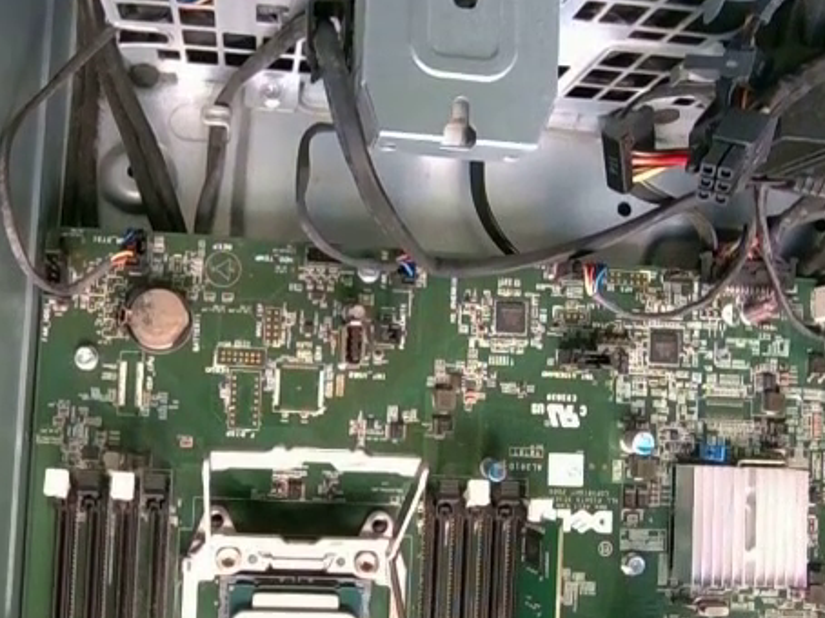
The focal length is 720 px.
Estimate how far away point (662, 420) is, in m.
0.260
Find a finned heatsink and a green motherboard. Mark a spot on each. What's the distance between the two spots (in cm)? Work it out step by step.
Finned heatsink: pixel (742, 517), depth ≈ 24.9 cm
Green motherboard: pixel (455, 462), depth ≈ 25.2 cm
Difference across the image ≈ 10.2 cm
Depth difference = 25.2 - 24.9 = 0.3 cm
Total distance = sqrt(difference across the image^2 + depth difference^2) = sqrt(10.2^2 + 0.3^2) = 10.2 cm
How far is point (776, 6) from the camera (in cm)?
17.9
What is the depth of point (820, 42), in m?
0.186
